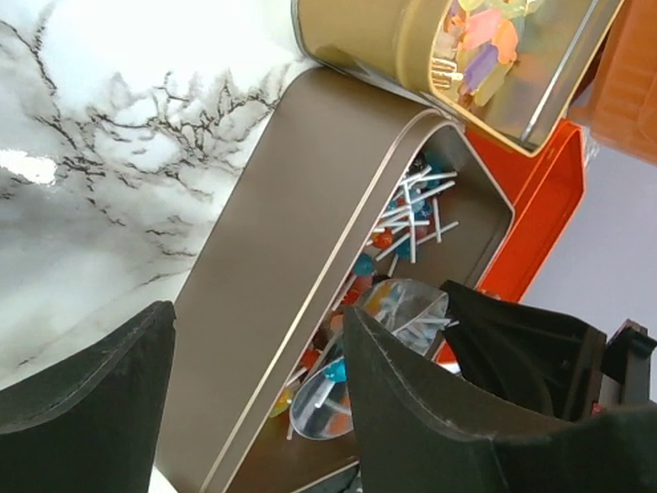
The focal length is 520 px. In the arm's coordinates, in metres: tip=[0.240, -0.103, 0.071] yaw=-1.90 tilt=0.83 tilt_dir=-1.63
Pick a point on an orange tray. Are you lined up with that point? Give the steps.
Orange tray: pixel (560, 176)
Going straight down, the gripper lands at: (137, 229)
Gap right in the picture ≈ 0.390 m
Gap up in the picture ≈ -0.129 m (as if seen from straight overhead; perspective puts the point's pixel above the landing spot)
Picture right, in the arm's axes = (cos(yaw), sin(yaw)) = (cos(-1.90), sin(-1.90)) = (-0.323, -0.946)
Picture up, in the arm's axes = (-sin(yaw), cos(yaw)) = (0.946, -0.323)
Move = gap right × picture right + gap up × picture up = 0.390 × (-0.323, -0.946) + (-0.129) × (0.946, -0.323) = (-0.248, -0.327) m
Goal = tip + move = (0.240, -0.103) + (-0.248, -0.327) = (-0.008, -0.430) m
Length of the move = √((-0.248)² + (-0.327)²) = 0.410 m
Lined up (within 0.02 m)? 0.410 ≥ 0.02, so no
